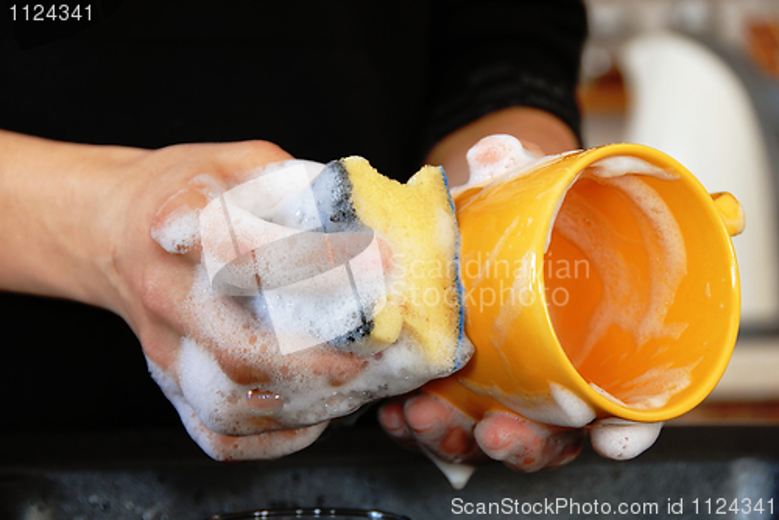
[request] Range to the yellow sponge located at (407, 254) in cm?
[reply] Estimated at 22.3cm.
